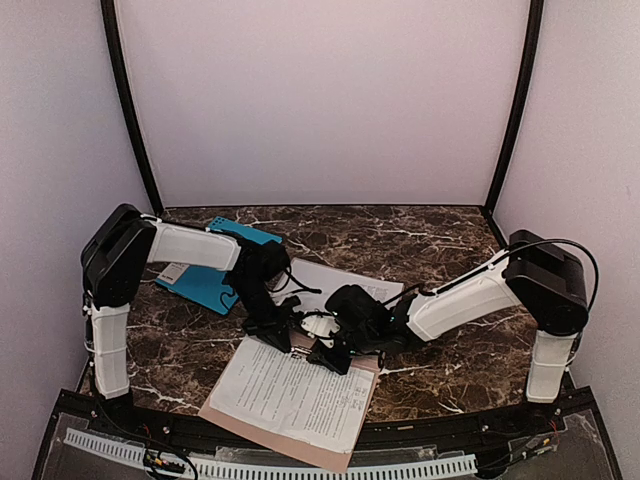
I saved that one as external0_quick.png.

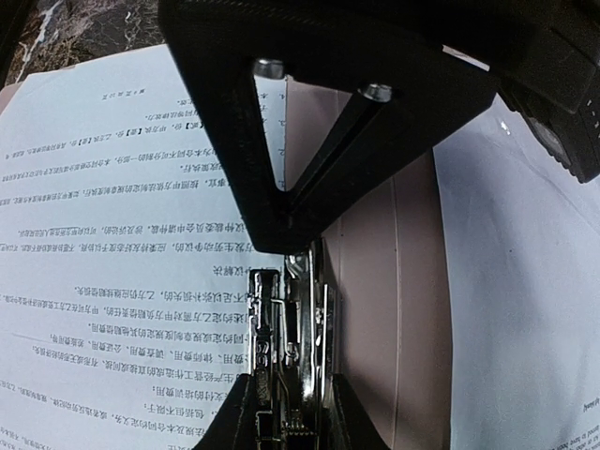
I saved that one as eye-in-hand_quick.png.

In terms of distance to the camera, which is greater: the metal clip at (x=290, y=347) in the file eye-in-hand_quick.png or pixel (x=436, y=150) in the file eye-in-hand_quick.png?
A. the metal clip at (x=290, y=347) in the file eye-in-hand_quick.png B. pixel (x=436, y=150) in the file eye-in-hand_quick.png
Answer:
B.
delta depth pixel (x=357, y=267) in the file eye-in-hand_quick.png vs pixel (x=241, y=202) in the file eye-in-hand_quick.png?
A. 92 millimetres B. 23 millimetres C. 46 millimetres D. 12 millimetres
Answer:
B.
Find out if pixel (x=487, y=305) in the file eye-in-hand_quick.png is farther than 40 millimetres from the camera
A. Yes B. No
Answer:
A.
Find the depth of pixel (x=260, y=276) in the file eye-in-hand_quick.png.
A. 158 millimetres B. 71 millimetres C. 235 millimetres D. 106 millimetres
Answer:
D.
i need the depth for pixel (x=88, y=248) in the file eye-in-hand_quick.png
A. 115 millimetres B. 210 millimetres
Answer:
A.
